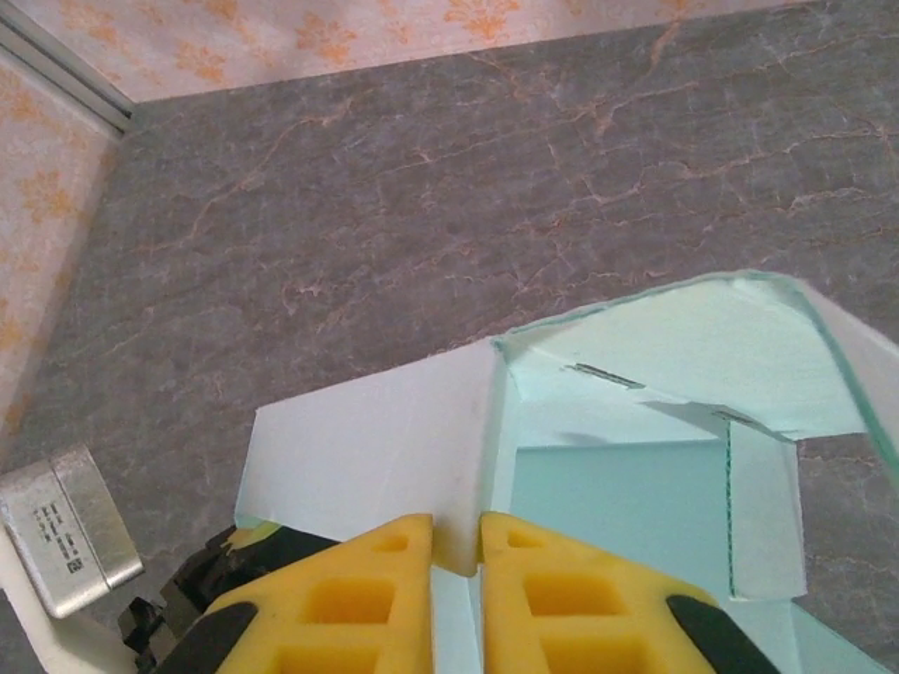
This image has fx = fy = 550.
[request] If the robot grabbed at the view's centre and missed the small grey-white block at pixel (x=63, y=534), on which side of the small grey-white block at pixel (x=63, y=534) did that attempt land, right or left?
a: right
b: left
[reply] a
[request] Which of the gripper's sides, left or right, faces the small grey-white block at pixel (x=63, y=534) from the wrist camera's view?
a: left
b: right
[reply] a
